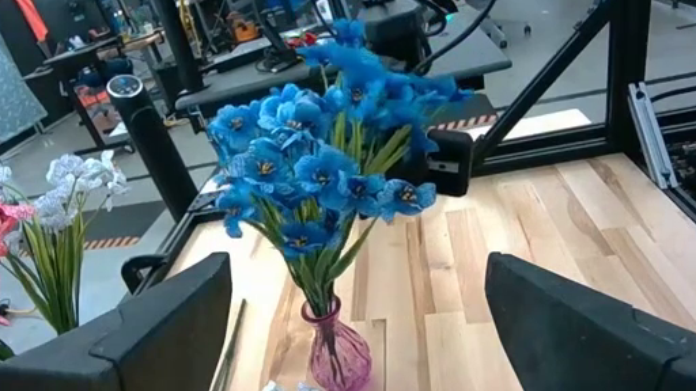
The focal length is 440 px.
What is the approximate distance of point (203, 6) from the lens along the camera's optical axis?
545.5 centimetres

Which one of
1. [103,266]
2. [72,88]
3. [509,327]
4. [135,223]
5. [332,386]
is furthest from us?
[72,88]

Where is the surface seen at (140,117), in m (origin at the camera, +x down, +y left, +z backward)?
(-0.282, 0.747, -1.534)

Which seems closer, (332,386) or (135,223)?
(332,386)

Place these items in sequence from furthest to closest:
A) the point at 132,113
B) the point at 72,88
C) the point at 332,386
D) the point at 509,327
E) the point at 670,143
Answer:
1. the point at 72,88
2. the point at 132,113
3. the point at 670,143
4. the point at 332,386
5. the point at 509,327

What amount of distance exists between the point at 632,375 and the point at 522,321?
0.090ft

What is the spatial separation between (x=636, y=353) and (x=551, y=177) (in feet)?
2.207

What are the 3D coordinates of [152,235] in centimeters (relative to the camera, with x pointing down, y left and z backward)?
(23.7, 115.8, -253.4)

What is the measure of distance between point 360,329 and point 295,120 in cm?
32.3

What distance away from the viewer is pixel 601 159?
2.267ft

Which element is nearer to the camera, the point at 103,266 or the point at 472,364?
the point at 472,364

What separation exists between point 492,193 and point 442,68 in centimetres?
45.9

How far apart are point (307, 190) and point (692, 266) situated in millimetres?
458

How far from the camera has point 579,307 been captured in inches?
3.05

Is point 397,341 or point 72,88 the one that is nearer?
point 397,341

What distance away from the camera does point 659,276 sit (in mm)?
482

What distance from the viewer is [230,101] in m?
1.053

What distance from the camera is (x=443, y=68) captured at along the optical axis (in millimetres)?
1033

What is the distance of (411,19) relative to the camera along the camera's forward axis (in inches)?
15.96

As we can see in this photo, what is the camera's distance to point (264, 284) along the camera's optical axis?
621mm

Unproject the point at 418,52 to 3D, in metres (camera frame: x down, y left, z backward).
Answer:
(-0.137, -0.066, -0.423)

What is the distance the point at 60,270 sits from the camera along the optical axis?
36.6 cm

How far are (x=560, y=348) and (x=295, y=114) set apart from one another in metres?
0.210
